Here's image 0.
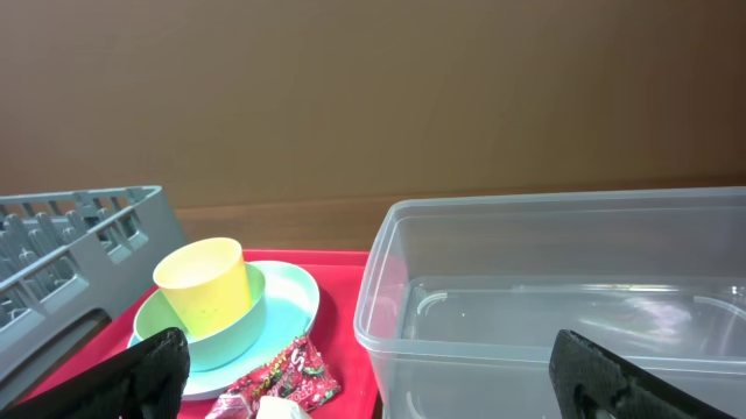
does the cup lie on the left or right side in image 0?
left
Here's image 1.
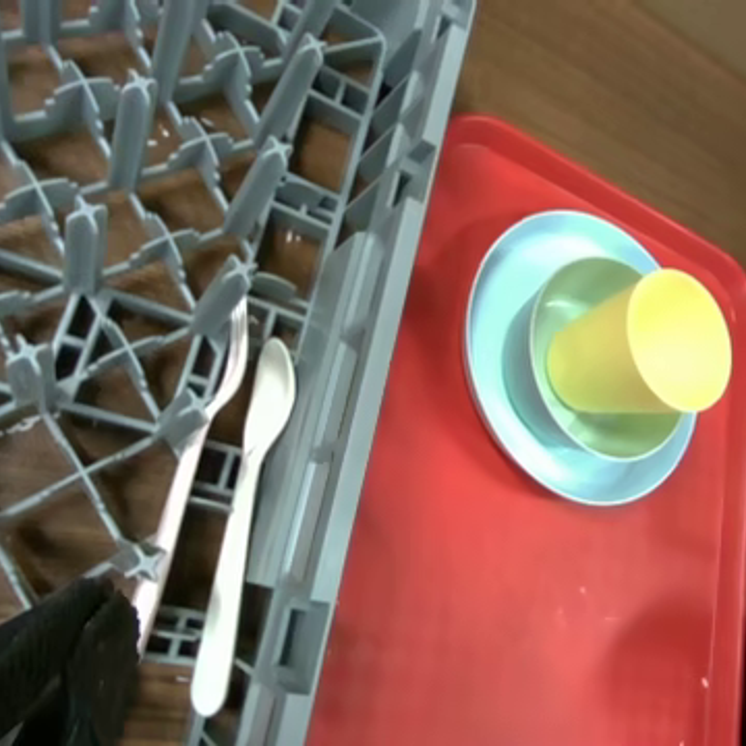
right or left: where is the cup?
right
